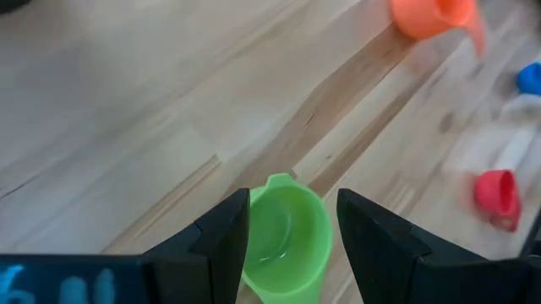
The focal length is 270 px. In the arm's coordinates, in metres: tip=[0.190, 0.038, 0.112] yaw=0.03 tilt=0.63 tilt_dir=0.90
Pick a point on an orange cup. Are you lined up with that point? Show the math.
Orange cup: at (425, 17)
Where the gripper would land if it went straight down: (217, 195)
Error right in the image ≈ 0.224 m
Error up in the image ≈ 0.197 m
Image right, in the arm's axes = (cos(yaw), sin(yaw)) = (cos(0.03), sin(0.03)) = (1.000, 0.030)
Image up, in the arm's axes = (-sin(yaw), cos(yaw)) = (-0.030, 1.000)
Move = error right × image right + error up × image up = 0.224 × (1.000, 0.030) + 0.197 × (-0.030, 1.000) = (0.218, 0.204) m
New position = tip + move = (0.190, 0.038) + (0.218, 0.204) = (0.408, 0.242) m
Length of the move = √(0.218² + 0.204²) = 0.299 m
Lined up (within 0.02 m)? 0.299 ≥ 0.02, so no
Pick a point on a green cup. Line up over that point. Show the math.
Green cup: at (290, 241)
Where the gripper would land if it went straight down: (217, 195)
Error right in the image ≈ 0.065 m
Error up in the image ≈ -0.041 m
Image right, in the arm's axes = (cos(yaw), sin(yaw)) = (cos(0.03), sin(0.03)) = (1.000, 0.030)
Image up, in the arm's axes = (-sin(yaw), cos(yaw)) = (-0.030, 1.000)
Move = error right × image right + error up × image up = 0.065 × (1.000, 0.030) + (-0.041) × (-0.030, 1.000) = (0.066, -0.039) m
New position = tip + move = (0.190, 0.038) + (0.066, -0.039) = (0.256, -0.001) m
Length of the move = √(0.066² + (-0.039)²) = 0.077 m
Lined up before the move (within 0.02 m)? 0.077 ≥ 0.02, so no
